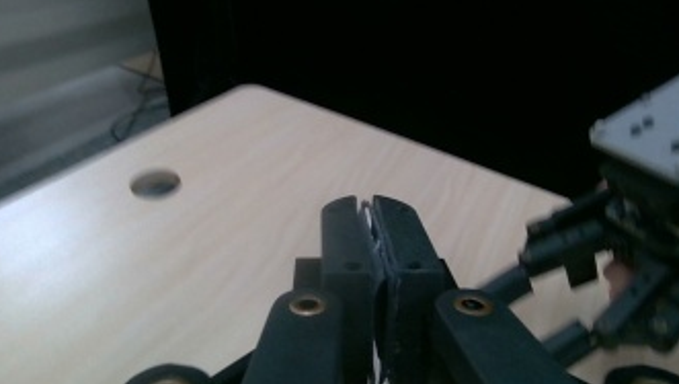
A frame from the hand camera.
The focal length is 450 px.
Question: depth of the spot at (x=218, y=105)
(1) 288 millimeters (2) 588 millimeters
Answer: 2

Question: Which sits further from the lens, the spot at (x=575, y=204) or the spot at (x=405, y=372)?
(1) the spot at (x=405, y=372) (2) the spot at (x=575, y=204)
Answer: 2

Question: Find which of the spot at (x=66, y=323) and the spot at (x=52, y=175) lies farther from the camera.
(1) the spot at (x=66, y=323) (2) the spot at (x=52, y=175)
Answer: 2

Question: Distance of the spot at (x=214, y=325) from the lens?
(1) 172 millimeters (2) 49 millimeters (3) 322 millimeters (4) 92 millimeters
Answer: 3

